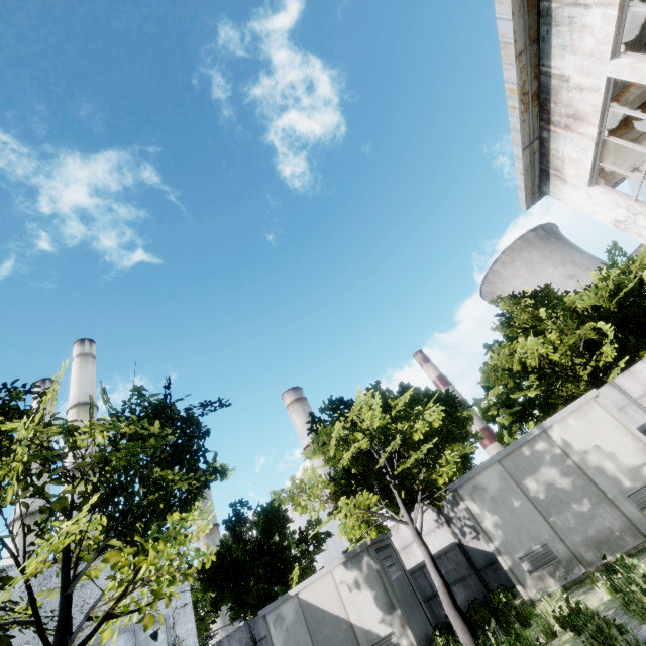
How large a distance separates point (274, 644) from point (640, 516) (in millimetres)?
12765

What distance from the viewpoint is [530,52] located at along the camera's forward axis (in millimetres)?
8570

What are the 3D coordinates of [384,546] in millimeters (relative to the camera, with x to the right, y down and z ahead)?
(2340, 8566, 12375)

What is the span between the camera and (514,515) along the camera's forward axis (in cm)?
986

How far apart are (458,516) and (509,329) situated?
30.7 ft

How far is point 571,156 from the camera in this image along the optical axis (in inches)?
398

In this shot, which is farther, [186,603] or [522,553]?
[186,603]

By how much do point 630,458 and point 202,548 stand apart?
3474 inches

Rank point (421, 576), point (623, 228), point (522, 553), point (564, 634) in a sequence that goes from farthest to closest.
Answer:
point (421, 576)
point (623, 228)
point (522, 553)
point (564, 634)

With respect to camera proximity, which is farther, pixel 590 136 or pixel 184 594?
pixel 184 594

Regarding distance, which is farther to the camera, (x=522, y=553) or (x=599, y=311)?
(x=599, y=311)

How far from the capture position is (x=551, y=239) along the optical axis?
253ft

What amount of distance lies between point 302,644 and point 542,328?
1527cm

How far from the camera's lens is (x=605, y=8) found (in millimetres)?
6672

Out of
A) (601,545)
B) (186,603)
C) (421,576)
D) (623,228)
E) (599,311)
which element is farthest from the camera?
(599,311)

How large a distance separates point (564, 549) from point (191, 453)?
1113cm

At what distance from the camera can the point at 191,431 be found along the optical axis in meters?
9.91

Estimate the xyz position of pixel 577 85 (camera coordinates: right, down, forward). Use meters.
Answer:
(6.56, -6.12, 8.31)

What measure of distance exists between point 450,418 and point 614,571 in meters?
5.32

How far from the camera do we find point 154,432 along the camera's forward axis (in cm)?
883

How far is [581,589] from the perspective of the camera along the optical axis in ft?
26.7

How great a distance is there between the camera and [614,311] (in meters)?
15.0

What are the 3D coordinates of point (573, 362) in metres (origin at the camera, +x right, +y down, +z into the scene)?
(10.81, 1.72, 13.91)
